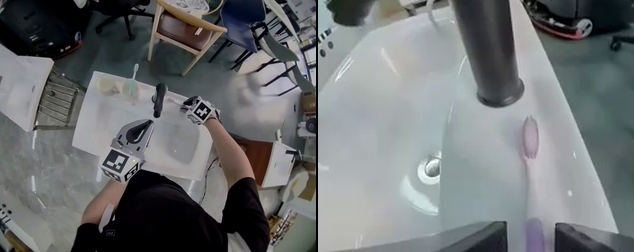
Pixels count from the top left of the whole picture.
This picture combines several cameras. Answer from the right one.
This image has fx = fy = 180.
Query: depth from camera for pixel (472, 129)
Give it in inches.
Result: Looks like 6.7 inches.
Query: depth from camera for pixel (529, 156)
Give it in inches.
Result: Looks like 5.1 inches.
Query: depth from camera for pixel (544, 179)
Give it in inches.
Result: Looks like 4.6 inches.
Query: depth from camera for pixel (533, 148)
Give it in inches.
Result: Looks like 5.1 inches.
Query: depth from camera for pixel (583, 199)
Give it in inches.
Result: Looks like 3.9 inches.
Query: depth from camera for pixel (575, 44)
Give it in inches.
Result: Looks like 38.4 inches.
